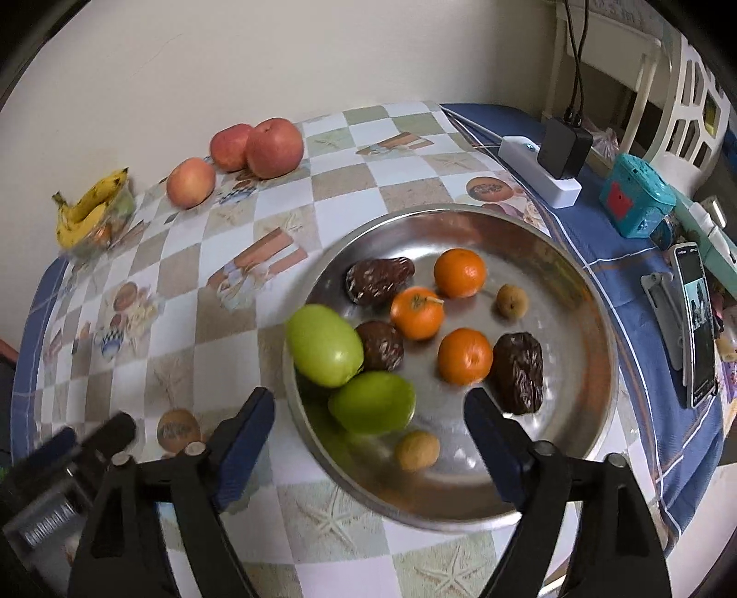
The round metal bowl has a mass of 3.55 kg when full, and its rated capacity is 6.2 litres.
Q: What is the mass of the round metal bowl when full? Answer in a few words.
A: 3.55 kg
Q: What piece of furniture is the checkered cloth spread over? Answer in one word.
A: Table
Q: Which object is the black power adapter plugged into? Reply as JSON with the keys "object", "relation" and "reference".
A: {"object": "black power adapter", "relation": "plugged into", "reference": "white power strip"}
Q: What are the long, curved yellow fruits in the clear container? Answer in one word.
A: Bananas
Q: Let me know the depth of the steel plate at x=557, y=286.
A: 7.4 in.
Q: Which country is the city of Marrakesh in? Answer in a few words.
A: Morocco
